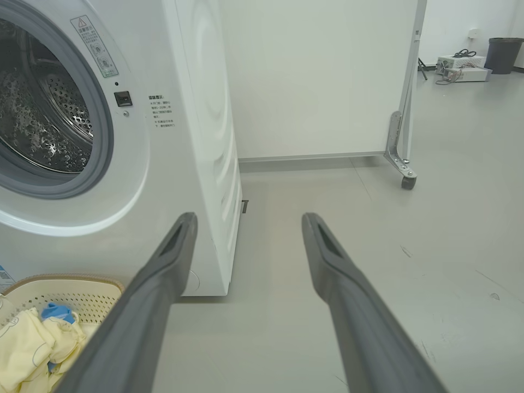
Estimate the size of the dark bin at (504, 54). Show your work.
Real size ≈ 27.0 cm
Endpoints: (501, 73), (507, 37)
Apparent size = sqrt((507 - 501)^2 + (73 - 37)^2) = 36 px
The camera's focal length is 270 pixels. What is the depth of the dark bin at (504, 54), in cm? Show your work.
Distance from the camera = focal length * real size / apparent size = 270 * 27.0 / 36 = 202.5 cm
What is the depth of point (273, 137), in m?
1.028
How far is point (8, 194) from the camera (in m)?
0.514
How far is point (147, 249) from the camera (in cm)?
53.9
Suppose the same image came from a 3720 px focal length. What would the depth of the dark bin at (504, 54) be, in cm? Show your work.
Distance from the camera = focal length * real size / apparent size = 3720 * 27.0 / 36 = 2790.0 cm
